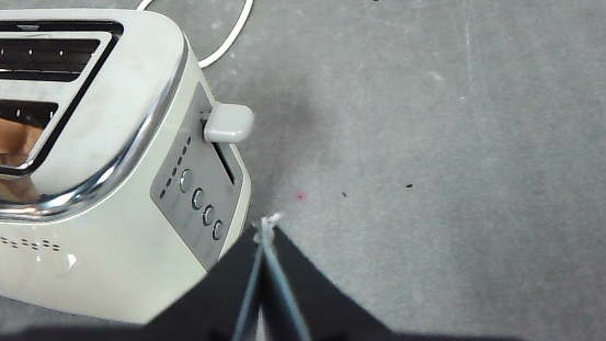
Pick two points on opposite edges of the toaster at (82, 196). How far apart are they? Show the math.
Actual span ~ 21.3 cm
Opposite edges: (82, 9), (82, 314)
Apparent span = 314 - 9 = 305 px
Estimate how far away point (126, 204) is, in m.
0.252
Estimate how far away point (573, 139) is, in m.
0.392
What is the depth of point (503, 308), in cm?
33.1
